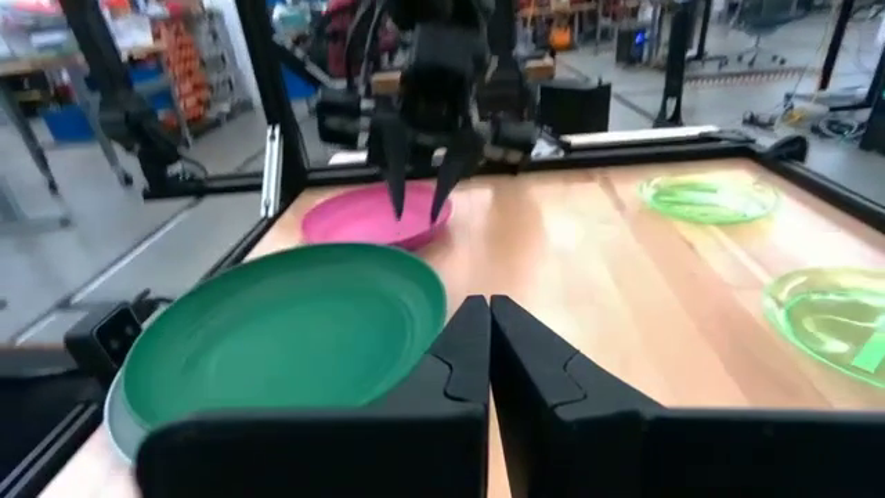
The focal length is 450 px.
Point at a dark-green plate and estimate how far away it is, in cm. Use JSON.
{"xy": [302, 332], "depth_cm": 39.7}
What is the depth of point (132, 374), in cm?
32.9
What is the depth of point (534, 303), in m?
0.417
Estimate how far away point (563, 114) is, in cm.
249.5
